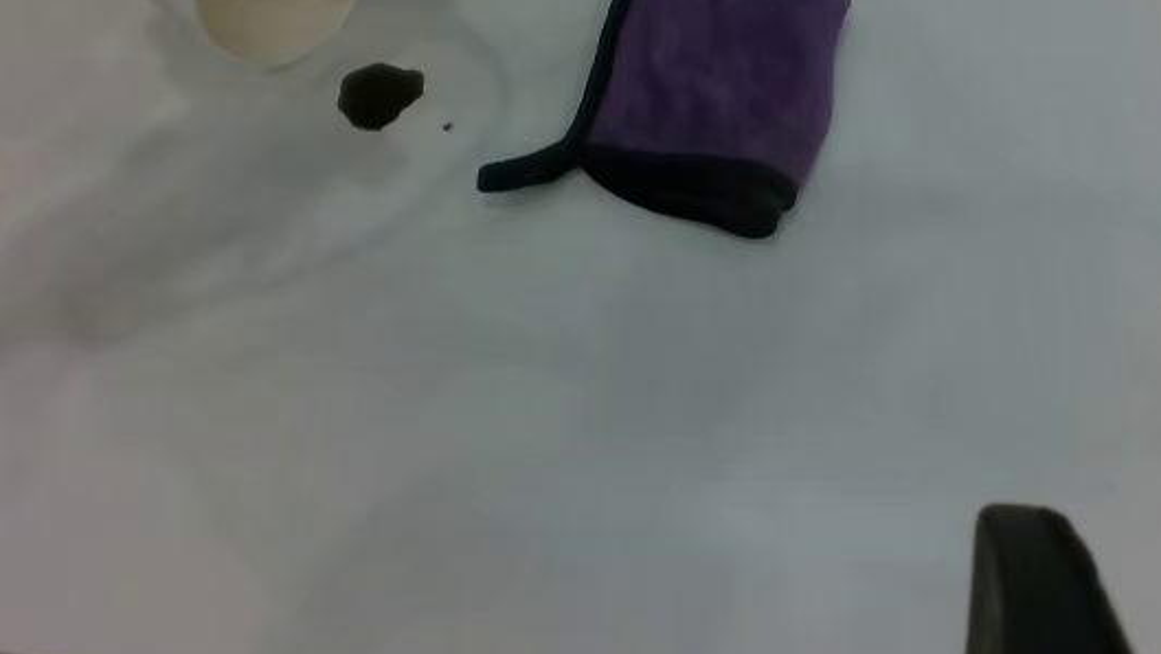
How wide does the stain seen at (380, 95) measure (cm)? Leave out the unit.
3.6
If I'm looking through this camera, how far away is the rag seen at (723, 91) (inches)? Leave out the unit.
22.8
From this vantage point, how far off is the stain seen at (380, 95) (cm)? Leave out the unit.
61.1
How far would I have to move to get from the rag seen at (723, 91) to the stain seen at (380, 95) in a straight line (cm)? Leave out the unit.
15.9
